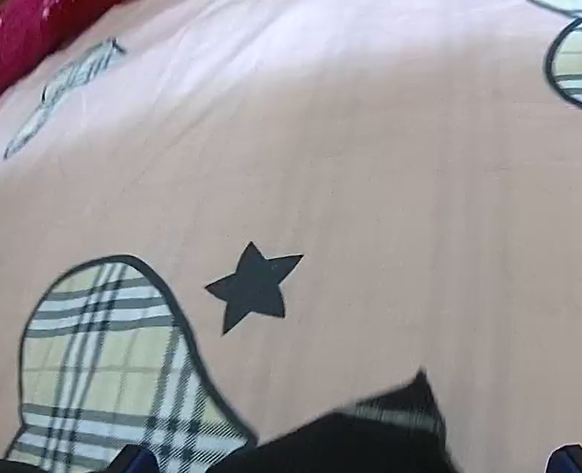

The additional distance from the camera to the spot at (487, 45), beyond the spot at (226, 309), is 1.4 inches.
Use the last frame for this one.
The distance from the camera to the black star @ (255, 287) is 8.0 inches.
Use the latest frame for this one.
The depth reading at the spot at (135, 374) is 8.1 inches.
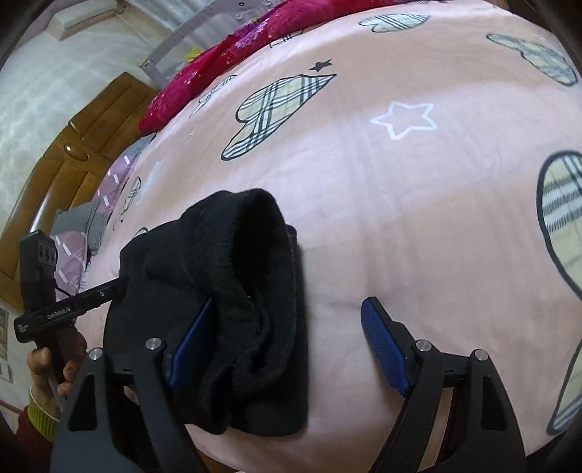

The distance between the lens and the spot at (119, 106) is 40.5 inches.
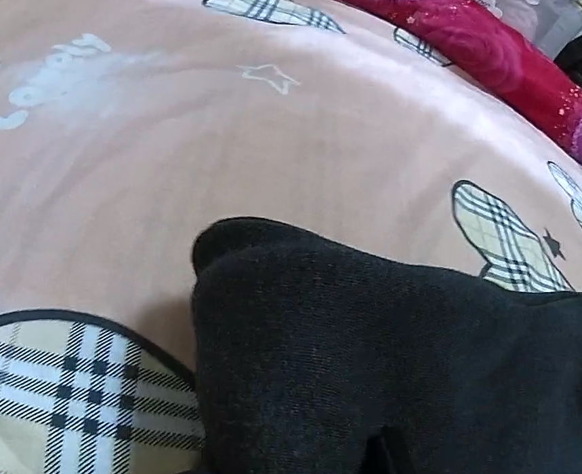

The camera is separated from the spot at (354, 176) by 12.0 inches.
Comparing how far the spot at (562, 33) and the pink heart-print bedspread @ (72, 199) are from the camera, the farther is the spot at (562, 33).
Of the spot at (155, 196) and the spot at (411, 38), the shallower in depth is the spot at (155, 196).
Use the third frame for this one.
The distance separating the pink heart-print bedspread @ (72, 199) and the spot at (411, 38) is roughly 28.2 inches.
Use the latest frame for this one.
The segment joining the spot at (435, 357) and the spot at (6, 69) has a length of 12.9 inches.
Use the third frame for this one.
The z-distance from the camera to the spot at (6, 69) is 9.4 inches.
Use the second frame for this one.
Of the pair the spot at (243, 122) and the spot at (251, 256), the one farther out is the spot at (243, 122).
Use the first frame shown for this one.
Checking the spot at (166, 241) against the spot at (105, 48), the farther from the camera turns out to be the spot at (105, 48).
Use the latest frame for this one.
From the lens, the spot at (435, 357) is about 5.0 inches away.
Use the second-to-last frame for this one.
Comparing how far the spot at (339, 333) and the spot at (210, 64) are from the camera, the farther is the spot at (210, 64).
